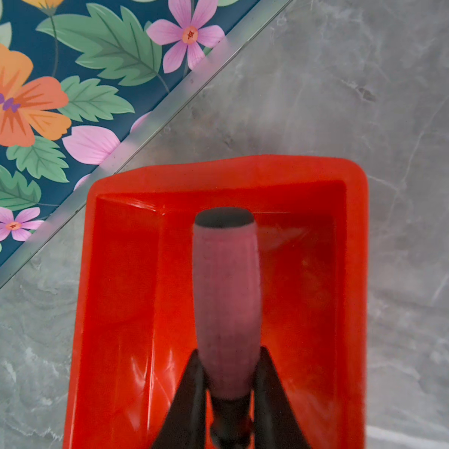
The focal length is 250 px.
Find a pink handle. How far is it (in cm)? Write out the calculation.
Position in the image: (227, 273)
Edge pixels: (194, 305), (261, 302)
Size in pixels = √((261 - 194)² + (305 - 302)²) = 67 px
Real size ≈ 1.9 cm
Distance = focal length · real size / size in pixels = 250 · 1.9 / 67 = 7.1 cm
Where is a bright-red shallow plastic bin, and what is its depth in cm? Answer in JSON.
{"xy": [319, 290], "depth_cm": 13.7}
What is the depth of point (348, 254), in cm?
8.6
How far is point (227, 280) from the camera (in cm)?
6.8
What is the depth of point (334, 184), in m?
0.093
